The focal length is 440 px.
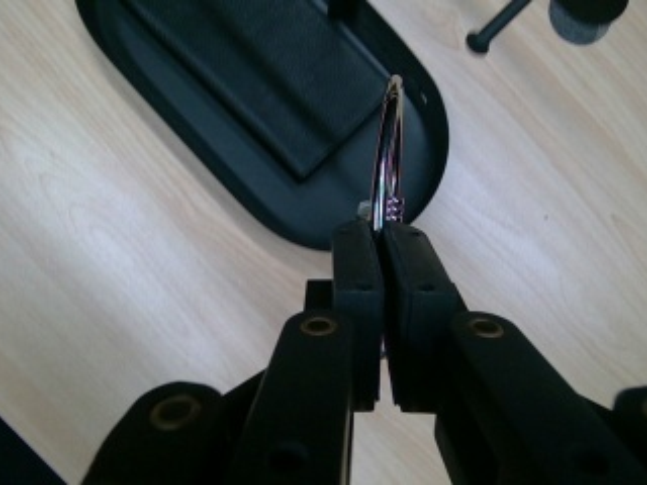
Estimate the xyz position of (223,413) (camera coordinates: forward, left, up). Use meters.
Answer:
(0.059, 0.013, -0.023)

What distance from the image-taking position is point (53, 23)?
319 mm

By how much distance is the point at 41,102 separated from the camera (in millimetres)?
319

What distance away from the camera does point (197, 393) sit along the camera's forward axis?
0.06 m

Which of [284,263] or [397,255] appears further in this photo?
[284,263]

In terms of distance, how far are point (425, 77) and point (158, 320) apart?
0.26 m

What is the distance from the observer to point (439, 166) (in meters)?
0.31

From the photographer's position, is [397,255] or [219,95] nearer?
[397,255]

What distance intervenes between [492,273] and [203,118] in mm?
240

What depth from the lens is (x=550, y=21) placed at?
324 mm

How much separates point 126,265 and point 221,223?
2.92 inches

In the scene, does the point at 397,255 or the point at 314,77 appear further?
the point at 314,77

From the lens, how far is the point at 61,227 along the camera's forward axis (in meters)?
0.32

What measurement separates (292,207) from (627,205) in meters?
0.25

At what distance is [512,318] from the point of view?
0.32 meters

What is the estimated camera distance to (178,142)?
0.32 metres

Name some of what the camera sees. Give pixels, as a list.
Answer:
- ring [391, 152]

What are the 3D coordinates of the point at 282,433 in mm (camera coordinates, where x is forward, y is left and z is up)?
(52, 5, -23)
